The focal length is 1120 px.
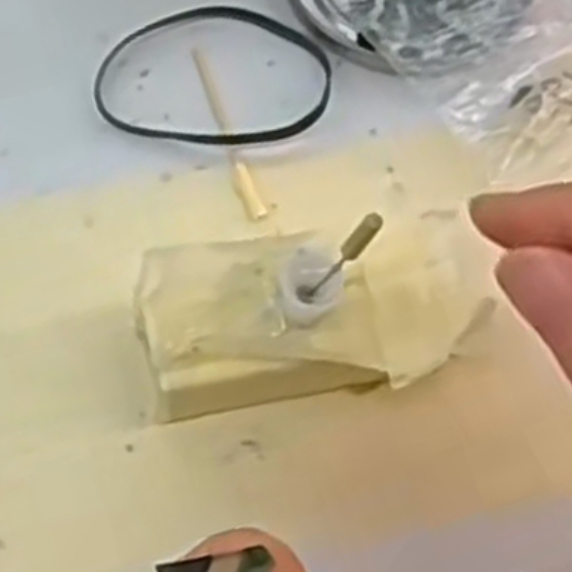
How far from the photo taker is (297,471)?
29.8 centimetres

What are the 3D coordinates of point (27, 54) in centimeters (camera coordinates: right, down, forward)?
(-7.8, -7.0, 32.7)

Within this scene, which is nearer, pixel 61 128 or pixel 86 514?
pixel 86 514

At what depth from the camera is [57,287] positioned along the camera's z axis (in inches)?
12.06

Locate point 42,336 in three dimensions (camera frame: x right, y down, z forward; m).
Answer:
(-0.066, 0.014, 0.301)

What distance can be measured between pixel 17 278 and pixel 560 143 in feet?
0.532

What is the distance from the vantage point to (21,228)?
0.312 meters

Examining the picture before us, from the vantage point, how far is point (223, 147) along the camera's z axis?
1.072 feet

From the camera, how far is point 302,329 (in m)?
0.277

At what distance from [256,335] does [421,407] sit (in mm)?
56

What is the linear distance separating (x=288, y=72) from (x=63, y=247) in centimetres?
8.7

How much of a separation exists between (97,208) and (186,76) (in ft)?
0.167

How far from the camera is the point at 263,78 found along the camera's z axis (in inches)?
13.21

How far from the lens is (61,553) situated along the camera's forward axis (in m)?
0.285

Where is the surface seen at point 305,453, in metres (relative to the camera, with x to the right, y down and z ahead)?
(0.005, 0.044, 0.299)

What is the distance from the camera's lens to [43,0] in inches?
13.15

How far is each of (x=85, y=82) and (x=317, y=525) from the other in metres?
0.143

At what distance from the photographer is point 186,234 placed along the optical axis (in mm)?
316

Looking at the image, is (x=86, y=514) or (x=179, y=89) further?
(x=179, y=89)

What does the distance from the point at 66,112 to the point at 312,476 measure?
126 mm
